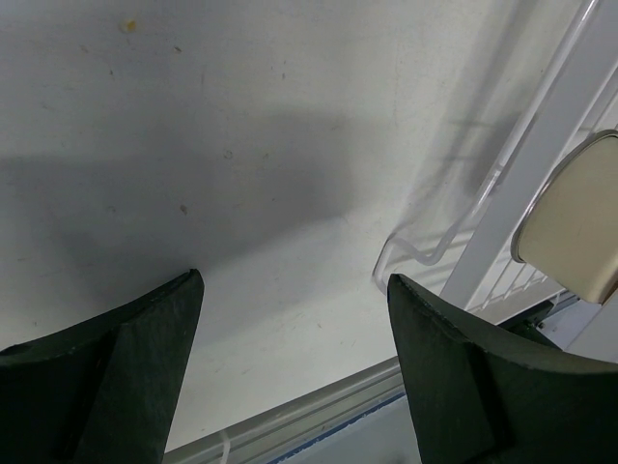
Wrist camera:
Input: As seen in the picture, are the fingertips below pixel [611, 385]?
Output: no
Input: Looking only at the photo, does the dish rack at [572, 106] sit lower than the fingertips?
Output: no
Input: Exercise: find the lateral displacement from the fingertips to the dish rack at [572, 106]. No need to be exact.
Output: right 10 cm
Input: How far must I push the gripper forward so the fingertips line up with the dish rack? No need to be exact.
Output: 4 cm
